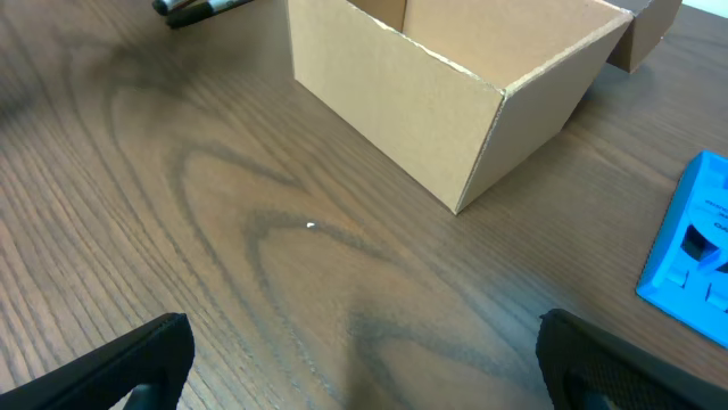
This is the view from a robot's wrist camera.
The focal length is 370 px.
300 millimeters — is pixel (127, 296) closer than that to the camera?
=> yes
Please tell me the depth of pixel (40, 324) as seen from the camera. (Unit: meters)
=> 0.199 meters
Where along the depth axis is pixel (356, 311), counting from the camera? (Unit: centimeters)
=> 21.1 centimeters
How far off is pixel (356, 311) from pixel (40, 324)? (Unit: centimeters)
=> 17.3 centimeters
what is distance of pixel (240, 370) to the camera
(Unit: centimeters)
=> 18.9 centimeters
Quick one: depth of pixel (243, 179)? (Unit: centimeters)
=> 26.4 centimeters
